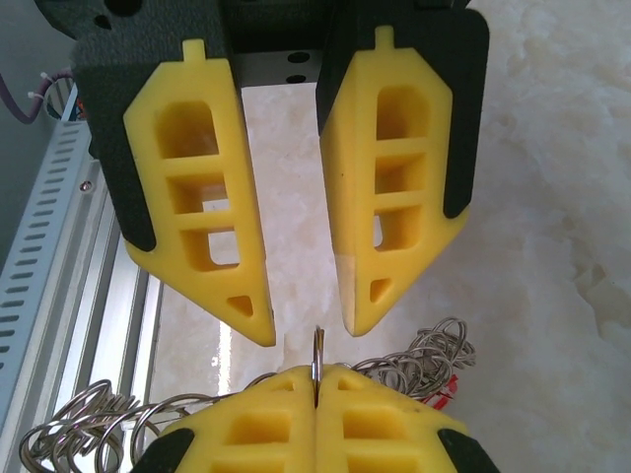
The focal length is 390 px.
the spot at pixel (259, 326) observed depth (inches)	3.4
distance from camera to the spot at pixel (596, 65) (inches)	12.4
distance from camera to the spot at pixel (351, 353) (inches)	9.1
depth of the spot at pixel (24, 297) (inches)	10.9
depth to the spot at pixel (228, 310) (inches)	3.3
